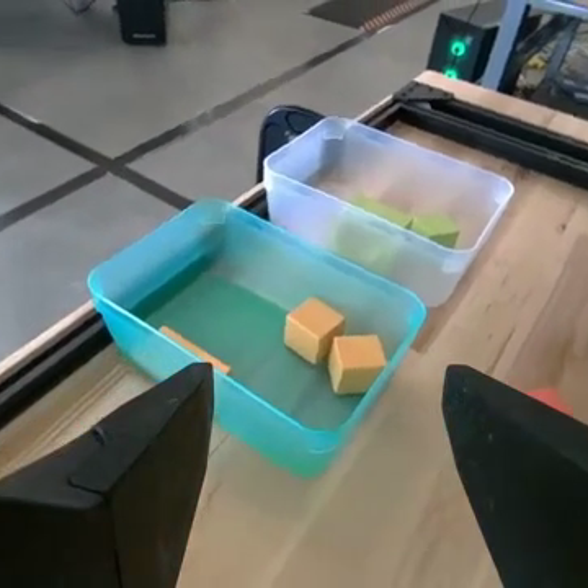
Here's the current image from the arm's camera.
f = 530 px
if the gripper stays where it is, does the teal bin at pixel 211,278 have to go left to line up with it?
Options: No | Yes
No

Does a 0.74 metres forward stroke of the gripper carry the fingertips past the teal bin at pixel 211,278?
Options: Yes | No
Yes

